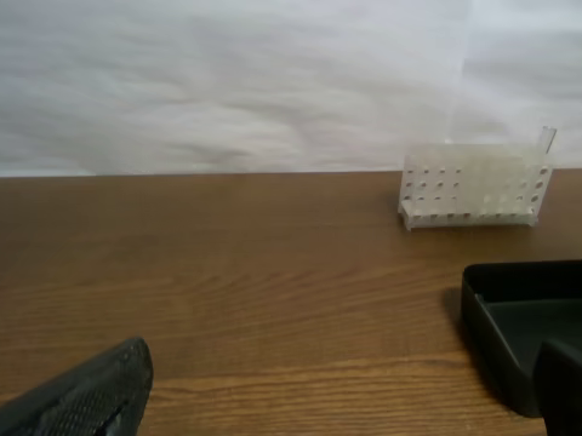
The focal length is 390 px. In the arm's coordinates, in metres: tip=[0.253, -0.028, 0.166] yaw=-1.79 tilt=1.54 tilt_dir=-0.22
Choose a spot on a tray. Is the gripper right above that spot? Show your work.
Tray: pixel (501, 351)
Going straight down, the gripper lands: below the picture
Error right in the picture ≈ 0.119 m
Error up in the picture ≈ 0.148 m
Picture right, in the arm's axes = (cos(yaw), sin(yaw)) = (cos(-1.79), sin(-1.79)) = (-0.217, -0.976)
Picture up, in the arm's axes = (-sin(yaw), cos(yaw)) = (0.976, -0.217)
Move = error right × picture right + error up × picture up = 0.119 × (-0.217, -0.976) + 0.148 × (0.976, -0.217) = (0.119, -0.148) m
New position = tip + move = (0.253, -0.028) + (0.119, -0.148) = (0.372, -0.176) m
Distance to move = √(0.119² + (-0.148)²) = 0.190 m
Lined up (within 0.02 m)? 0.190 ≥ 0.02, so no
